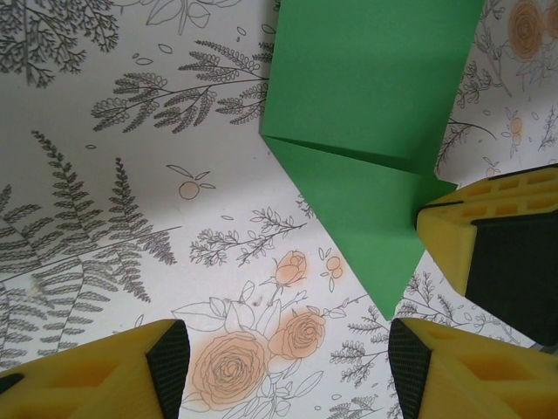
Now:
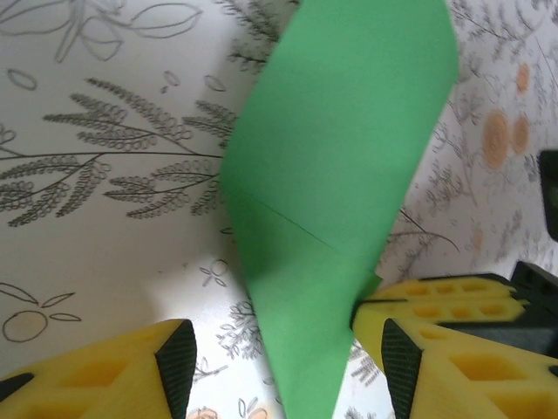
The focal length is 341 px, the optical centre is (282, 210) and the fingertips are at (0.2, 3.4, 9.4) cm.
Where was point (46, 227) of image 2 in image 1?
[190, 132]
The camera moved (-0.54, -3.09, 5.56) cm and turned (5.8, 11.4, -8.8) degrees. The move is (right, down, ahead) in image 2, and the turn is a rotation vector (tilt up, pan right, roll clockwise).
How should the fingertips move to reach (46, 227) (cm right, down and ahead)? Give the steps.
In image 1: (190, 132)
Lens distortion: small
With the camera's turn undone = (190, 132) rotated by (-5.8, -11.4, 8.8) degrees = (127, 144)
Shift in y = 144 − 227 = -83 px
Pixels from centre = 144 − 210 = -66 px
Depth = (focal length × move down − pixels from centre × move ahead) / shift = (341 × (-3.09) − (-66) × 5.56) / (-83) = (-1053.69 − (-366.96)) / (-83) = -686.73 / (-83) = 8.3 cm
Right of the camera = (x − centre x) × depth / focal length = (46 − 282) × 8.3 / 341 = -5.7 cm
Down from the camera = (y − centre y) × depth / focal length = (227 − 210) × 8.3 / 341 = 0.4 cm
Offset = (right, down, depth) − fingertips = (-5.7, 0.4, 8.3) − (0.2, 3.4, 9.4) = (-5.9, -3.0, -1.1) cm
Between the fingers? no
